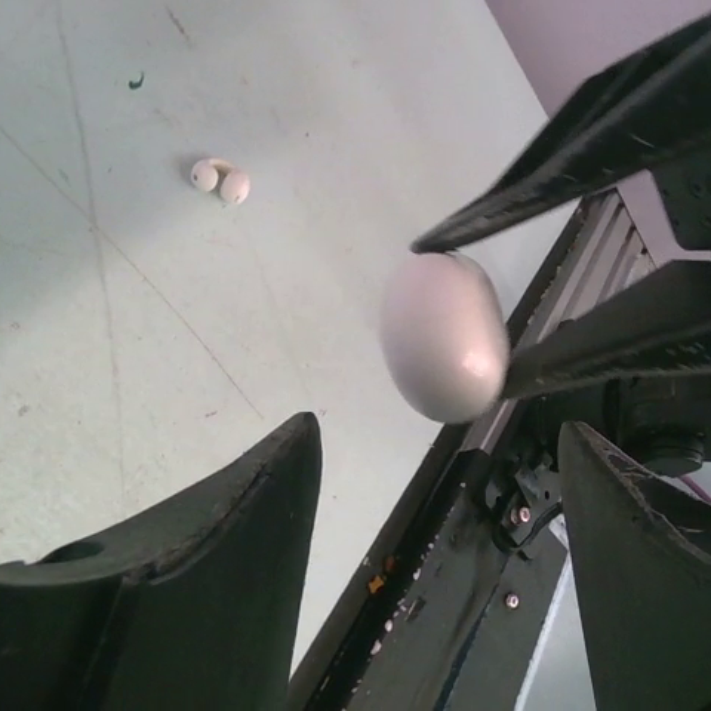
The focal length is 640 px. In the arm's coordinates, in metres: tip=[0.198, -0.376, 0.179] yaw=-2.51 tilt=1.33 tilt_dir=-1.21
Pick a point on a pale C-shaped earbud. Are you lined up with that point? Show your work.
Pale C-shaped earbud: at (214, 171)
Going straight down, the gripper lands at: (130, 492)
Error right in the picture ≈ 0.012 m
Error up in the picture ≈ 0.155 m
Picture right, in the arm's axes = (cos(yaw), sin(yaw)) = (cos(-2.51), sin(-2.51)) = (-0.807, -0.590)
Picture up, in the arm's axes = (-sin(yaw), cos(yaw)) = (0.590, -0.807)
Move = error right × picture right + error up × picture up = 0.012 × (-0.807, -0.590) + 0.155 × (0.590, -0.807) = (0.082, -0.132) m
New position = tip + move = (0.198, -0.376) + (0.082, -0.132) = (0.280, -0.508) m
Distance to move = √(0.082² + (-0.132)²) = 0.155 m
Lined up (within 0.02 m)? 0.155 ≥ 0.02, so no
